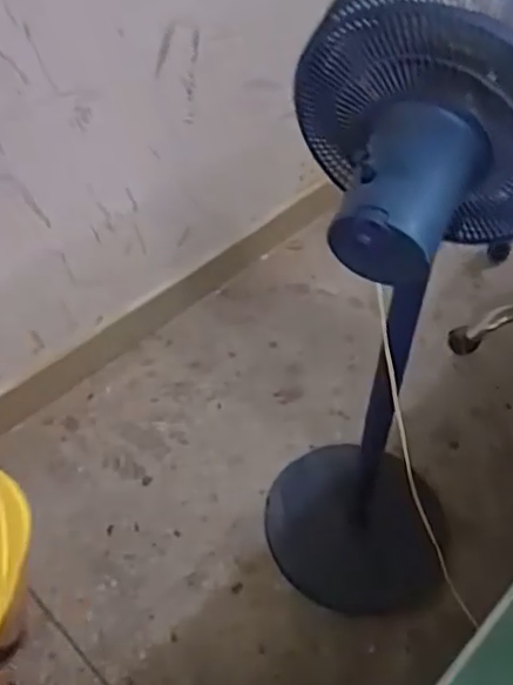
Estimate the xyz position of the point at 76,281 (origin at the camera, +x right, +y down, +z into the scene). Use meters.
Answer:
(-0.362, -0.123, 1.415)

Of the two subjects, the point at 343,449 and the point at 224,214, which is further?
the point at 224,214

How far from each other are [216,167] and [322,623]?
0.918m

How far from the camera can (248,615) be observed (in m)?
1.173

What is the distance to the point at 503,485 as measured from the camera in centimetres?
131.8

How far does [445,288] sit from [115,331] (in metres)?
0.811

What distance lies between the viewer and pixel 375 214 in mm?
599

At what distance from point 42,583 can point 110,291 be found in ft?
1.935

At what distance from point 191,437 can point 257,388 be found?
0.208 meters

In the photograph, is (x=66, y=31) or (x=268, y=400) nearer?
(x=66, y=31)

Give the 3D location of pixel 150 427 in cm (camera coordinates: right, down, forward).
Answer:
(-21.6, 17.3, 143.9)

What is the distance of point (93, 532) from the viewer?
1.295 meters

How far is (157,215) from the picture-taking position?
57.64 inches

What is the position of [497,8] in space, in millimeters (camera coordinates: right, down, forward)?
(202, -280, 583)

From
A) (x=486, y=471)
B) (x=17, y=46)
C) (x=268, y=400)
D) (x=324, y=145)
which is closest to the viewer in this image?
(x=324, y=145)

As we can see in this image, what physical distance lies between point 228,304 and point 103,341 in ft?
1.096

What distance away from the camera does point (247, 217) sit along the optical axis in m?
1.601

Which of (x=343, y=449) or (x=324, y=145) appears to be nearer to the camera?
(x=324, y=145)

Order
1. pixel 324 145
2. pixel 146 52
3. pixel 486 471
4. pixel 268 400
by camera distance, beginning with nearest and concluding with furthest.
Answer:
pixel 324 145, pixel 146 52, pixel 486 471, pixel 268 400

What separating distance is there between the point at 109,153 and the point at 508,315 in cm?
89.7

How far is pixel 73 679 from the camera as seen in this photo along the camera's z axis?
1.114 meters

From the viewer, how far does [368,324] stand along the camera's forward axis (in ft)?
5.318

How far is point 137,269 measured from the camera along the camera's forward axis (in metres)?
1.515
